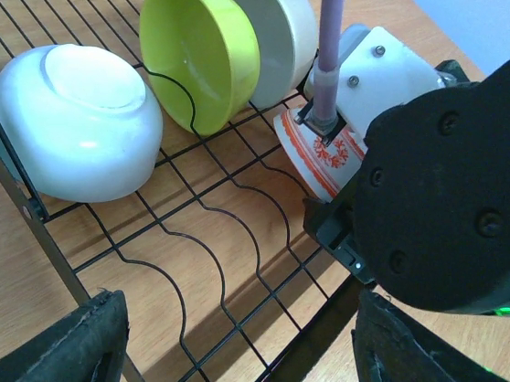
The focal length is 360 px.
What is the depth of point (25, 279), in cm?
22.4
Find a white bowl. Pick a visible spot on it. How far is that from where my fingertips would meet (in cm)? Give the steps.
Where the fingertips would meet: at (238, 312), depth ~ 9.5 cm
White bowl: at (79, 115), depth ~ 19.6 cm
Forward = object depth - fingertip depth = 19.6 - 9.5 = 10.1 cm
Right of the fingertips ~ -8.7 cm
Down from the fingertips ~ -7.2 cm
Distance = sqrt(forward**2 + right**2 + down**2) = sqrt(10.1**2 + (-8.7)**2 + (-7.2)**2) = 15.2 cm
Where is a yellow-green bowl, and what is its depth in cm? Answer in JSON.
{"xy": [197, 37], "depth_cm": 29.7}
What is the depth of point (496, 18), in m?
0.625
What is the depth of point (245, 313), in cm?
26.6
